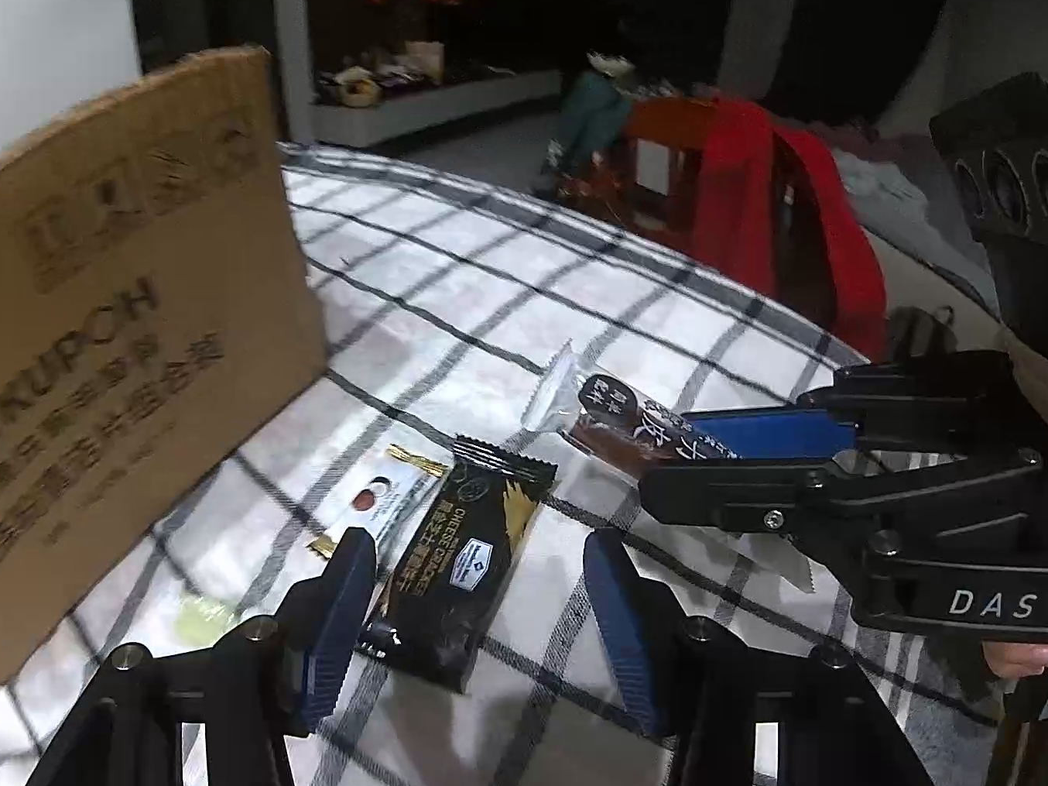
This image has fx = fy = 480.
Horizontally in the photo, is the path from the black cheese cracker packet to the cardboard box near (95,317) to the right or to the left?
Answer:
left
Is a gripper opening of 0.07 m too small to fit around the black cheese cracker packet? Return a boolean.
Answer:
False
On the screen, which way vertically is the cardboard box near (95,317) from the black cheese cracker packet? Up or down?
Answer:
up
